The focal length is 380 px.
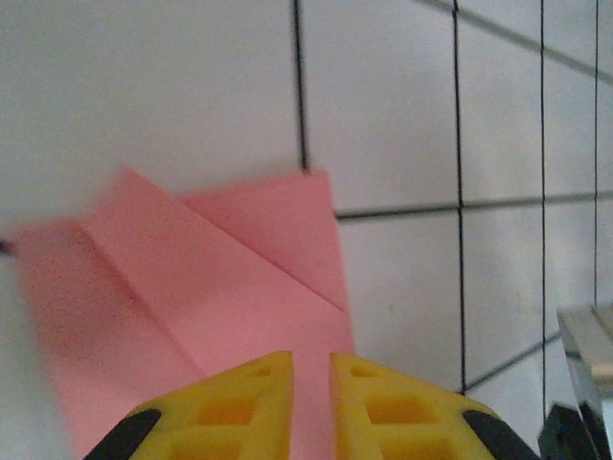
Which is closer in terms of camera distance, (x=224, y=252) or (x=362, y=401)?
(x=362, y=401)

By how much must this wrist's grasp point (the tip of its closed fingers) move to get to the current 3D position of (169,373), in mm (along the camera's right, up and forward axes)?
(-42, -8, 19)

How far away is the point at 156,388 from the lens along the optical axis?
0.364 ft

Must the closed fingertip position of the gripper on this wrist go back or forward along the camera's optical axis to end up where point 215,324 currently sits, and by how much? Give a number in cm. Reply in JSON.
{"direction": "forward", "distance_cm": 2.7}

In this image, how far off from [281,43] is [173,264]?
84 mm

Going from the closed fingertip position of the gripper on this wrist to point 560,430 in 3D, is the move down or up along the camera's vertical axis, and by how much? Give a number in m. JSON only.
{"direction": "down", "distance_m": 0.045}

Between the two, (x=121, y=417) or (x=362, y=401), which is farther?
(x=121, y=417)

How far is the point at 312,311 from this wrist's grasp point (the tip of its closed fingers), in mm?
50

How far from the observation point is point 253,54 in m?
0.13

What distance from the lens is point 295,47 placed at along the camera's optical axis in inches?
5.34

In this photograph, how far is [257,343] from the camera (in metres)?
0.13

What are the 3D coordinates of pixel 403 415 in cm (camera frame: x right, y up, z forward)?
(1.9, -3.5, 7.2)

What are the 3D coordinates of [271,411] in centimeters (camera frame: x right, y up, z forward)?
(-0.6, -3.0, 6.4)

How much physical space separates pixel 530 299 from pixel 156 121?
0.25 m

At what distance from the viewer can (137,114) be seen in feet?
0.35

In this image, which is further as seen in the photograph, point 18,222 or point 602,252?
point 602,252

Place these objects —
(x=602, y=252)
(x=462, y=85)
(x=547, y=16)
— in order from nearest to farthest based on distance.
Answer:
(x=462, y=85) < (x=547, y=16) < (x=602, y=252)

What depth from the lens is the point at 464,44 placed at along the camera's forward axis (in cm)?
19.7

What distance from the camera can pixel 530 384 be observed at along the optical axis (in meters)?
0.25

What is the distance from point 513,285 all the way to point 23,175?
251mm

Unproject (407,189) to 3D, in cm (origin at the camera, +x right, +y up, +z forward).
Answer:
(4.7, 2.0, 17.4)

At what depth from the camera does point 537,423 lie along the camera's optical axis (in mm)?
262

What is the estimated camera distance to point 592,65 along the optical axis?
30.2 cm

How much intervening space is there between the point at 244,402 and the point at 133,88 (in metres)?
0.09

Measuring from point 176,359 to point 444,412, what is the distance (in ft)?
0.27

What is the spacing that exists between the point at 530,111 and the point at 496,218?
80 mm

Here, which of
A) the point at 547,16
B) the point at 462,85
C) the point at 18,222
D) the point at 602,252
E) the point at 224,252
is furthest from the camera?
the point at 602,252
